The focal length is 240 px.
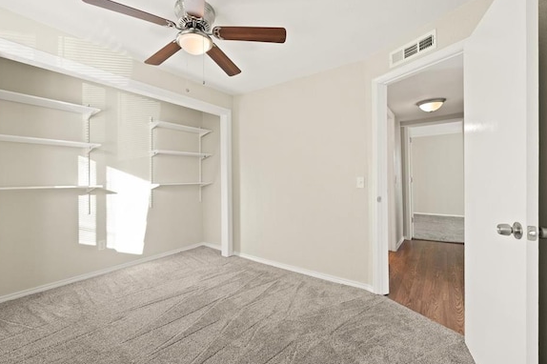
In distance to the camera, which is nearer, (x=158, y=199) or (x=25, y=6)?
(x=25, y=6)

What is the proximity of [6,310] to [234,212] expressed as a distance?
8.59 ft

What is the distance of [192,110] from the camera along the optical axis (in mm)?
4187

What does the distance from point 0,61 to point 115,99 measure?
3.47ft

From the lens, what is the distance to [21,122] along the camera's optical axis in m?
2.39

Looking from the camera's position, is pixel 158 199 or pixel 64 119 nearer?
pixel 64 119

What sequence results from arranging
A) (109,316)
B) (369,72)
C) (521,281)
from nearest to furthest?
(521,281) < (109,316) < (369,72)

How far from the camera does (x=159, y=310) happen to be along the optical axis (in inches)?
88.2

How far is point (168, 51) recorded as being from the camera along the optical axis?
6.11 feet

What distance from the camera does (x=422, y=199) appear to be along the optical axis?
7820 millimetres

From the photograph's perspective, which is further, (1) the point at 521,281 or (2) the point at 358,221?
(2) the point at 358,221

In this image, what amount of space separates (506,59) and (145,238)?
4.08 meters

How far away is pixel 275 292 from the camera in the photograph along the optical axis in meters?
2.64

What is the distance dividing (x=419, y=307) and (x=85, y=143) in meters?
3.89

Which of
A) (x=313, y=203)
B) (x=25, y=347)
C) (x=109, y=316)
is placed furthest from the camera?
(x=313, y=203)

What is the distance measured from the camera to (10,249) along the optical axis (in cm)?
235

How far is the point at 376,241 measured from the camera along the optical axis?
262 cm

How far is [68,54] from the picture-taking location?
2.14 metres

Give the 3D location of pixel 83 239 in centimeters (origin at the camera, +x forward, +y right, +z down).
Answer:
(289, -231, 70)

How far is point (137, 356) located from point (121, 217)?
6.96 ft

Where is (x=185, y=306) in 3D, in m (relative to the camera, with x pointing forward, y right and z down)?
(2.31, -0.84, 1.18)

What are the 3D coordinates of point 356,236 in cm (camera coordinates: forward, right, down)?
(280, 93, 61)

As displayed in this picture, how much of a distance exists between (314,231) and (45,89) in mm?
3463
